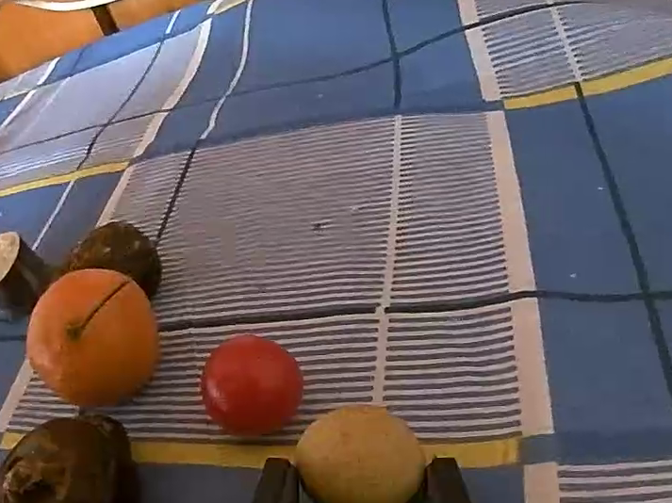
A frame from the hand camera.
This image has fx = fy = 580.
**If the tan round fruit seen at x=358, y=460 were knocked directly away from the red fruit seen at x=254, y=379, would it slide toward the left or right edge of the picture?**
right

**If the image were flipped vertically, which would be further left, the dark round fruit seen at x=65, y=489 or the red fruit seen at x=254, y=379?**
the dark round fruit

**Turned a quarter turn clockwise, would the dark round fruit seen at x=65, y=489 sit above the tan round fruit seen at x=358, y=460 in the picture?**
yes

